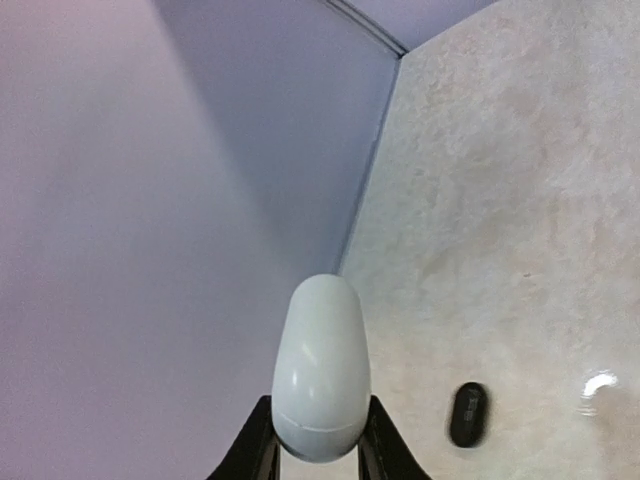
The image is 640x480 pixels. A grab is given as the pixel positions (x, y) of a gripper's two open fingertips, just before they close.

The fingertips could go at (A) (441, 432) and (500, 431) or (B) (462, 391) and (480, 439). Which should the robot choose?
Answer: A

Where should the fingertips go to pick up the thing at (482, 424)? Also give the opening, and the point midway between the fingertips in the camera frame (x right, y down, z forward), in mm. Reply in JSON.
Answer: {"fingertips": [[448, 412], [496, 416]], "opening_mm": 57, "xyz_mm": [154, 179, 284]}

